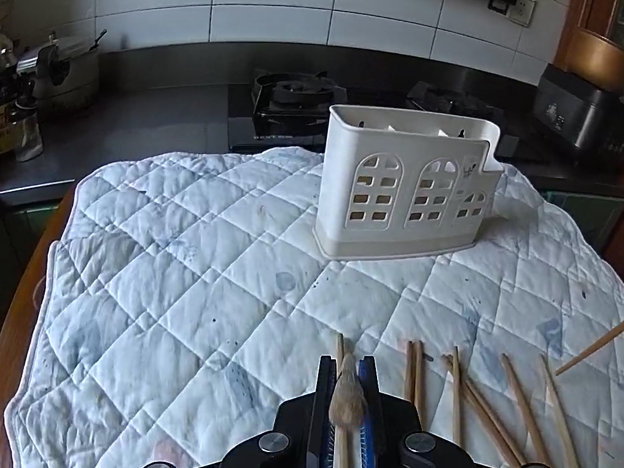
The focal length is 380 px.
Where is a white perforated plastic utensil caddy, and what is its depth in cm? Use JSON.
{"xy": [407, 180], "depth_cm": 33.9}
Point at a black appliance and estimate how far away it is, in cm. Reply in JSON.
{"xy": [588, 122], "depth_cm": 80.3}
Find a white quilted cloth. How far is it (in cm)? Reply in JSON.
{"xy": [192, 308], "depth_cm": 30.8}
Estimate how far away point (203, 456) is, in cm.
21.7
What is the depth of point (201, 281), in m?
0.333
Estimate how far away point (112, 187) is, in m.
0.426
